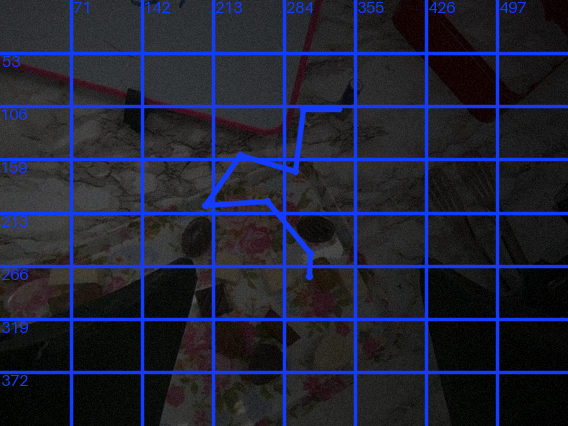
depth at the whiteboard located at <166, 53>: 34 centimeters
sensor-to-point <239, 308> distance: 35 centimeters
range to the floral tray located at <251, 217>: 37 centimeters
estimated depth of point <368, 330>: 36 centimeters
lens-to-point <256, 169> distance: 39 centimeters
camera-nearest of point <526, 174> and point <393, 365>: point <393, 365>
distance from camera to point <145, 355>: 11 centimeters
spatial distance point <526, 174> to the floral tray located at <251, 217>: 33 centimeters
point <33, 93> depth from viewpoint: 38 centimeters
